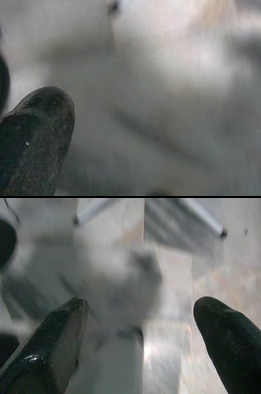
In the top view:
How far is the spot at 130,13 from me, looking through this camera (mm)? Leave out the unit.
727
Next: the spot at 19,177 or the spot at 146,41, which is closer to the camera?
spot at 19,177
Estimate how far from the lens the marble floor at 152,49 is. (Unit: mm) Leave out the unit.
705
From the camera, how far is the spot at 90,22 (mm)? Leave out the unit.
733
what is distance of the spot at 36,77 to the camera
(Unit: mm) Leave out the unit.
721
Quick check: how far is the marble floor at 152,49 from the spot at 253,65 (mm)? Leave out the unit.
232
